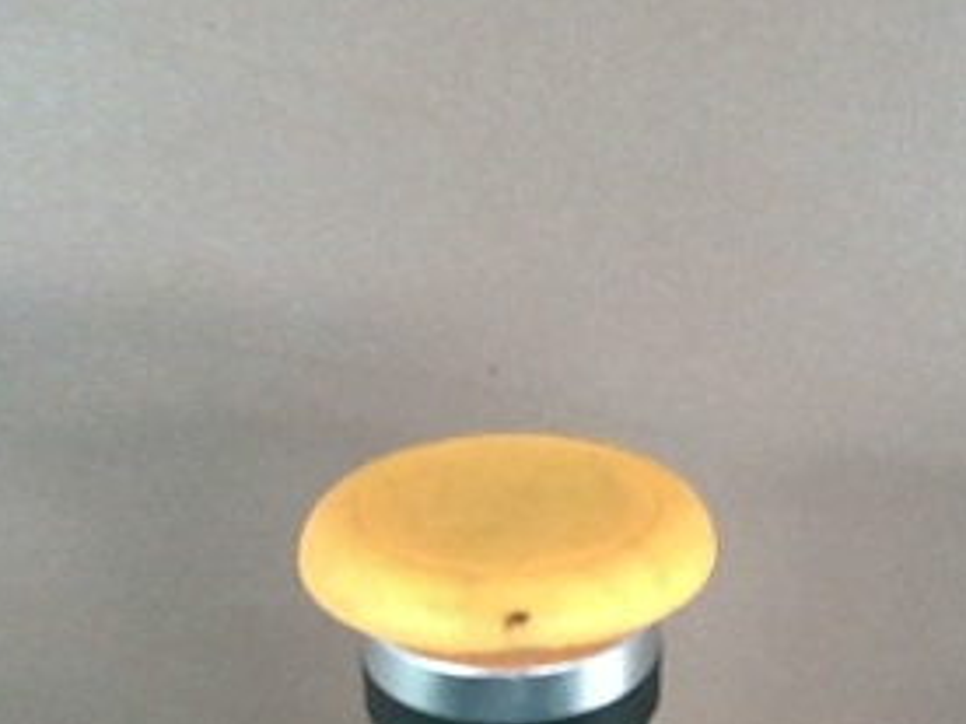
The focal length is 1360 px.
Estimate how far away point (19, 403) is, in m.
0.244
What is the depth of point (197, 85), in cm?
23.1
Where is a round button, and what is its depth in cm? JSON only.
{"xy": [491, 547], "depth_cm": 11.9}
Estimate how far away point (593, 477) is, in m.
0.130
